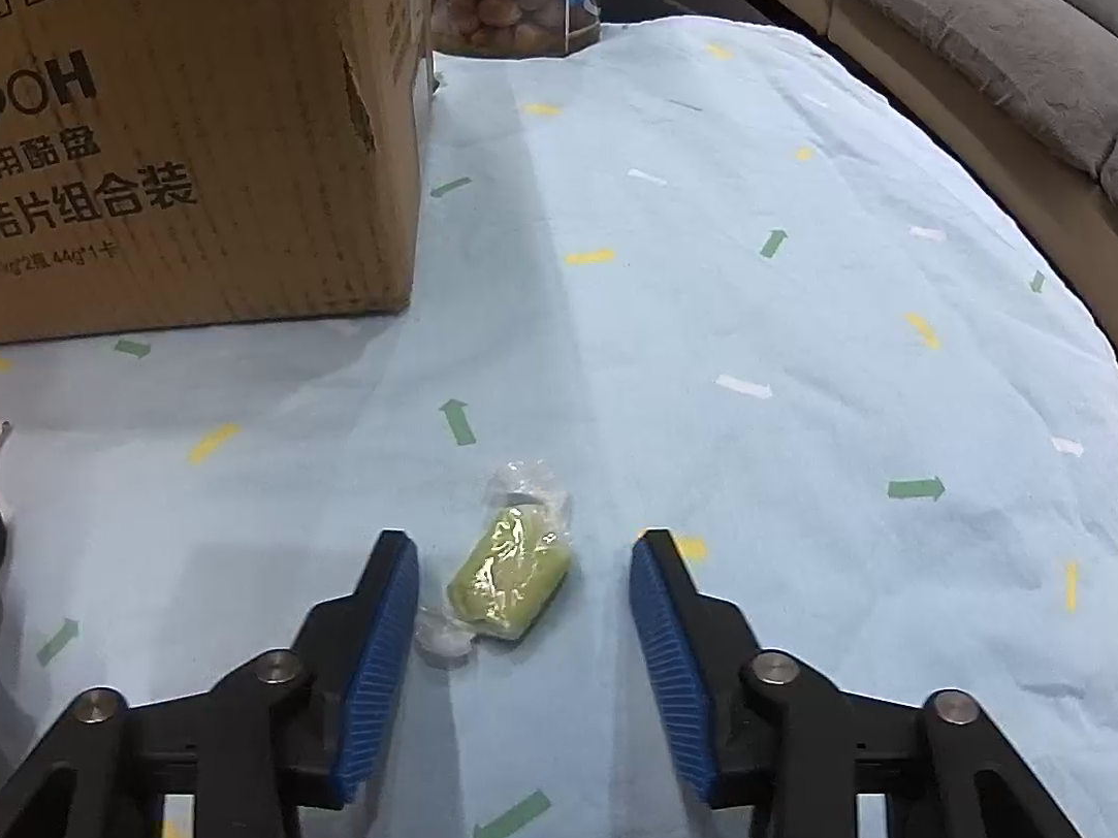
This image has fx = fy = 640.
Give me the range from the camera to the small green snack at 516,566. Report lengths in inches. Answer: ~4.8 inches
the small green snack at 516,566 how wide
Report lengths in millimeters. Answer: ~18 millimeters
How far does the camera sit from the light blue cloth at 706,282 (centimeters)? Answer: ~18.4 centimeters
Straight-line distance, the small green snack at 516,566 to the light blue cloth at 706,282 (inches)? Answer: ~4.2 inches
